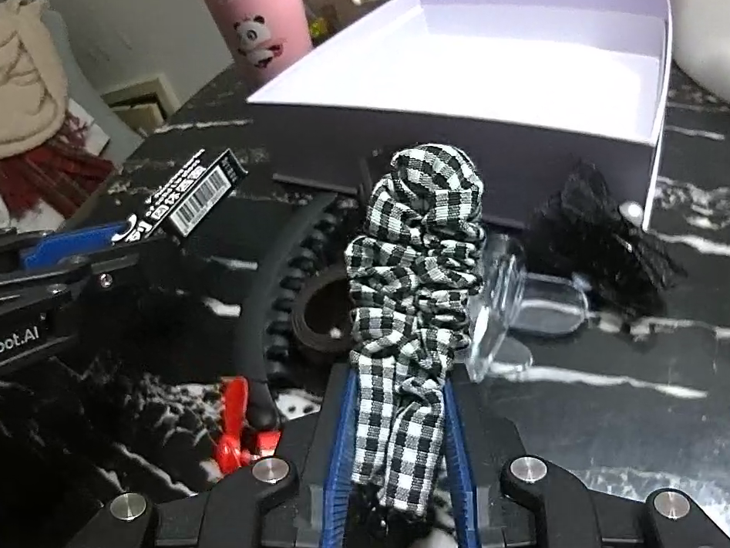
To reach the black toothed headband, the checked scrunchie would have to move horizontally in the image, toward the left.
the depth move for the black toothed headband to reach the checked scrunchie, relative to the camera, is closer
